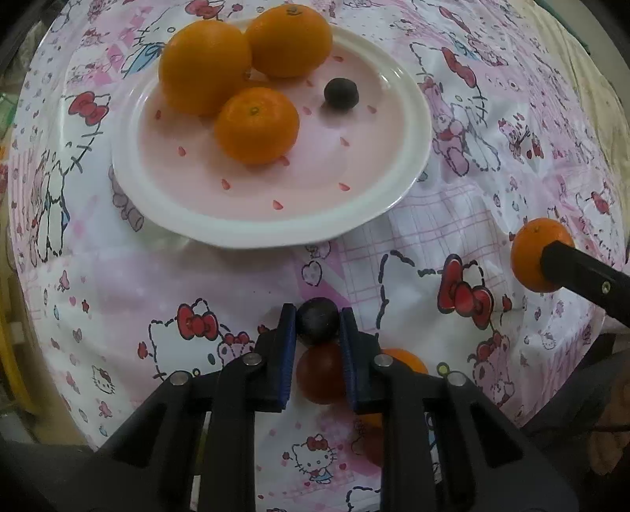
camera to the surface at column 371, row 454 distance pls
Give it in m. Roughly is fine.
around 0.10 meters

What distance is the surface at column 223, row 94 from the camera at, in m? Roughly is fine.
around 0.11 meters

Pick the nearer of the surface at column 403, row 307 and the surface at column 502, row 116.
the surface at column 403, row 307

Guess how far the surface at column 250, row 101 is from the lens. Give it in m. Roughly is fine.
around 0.10 meters

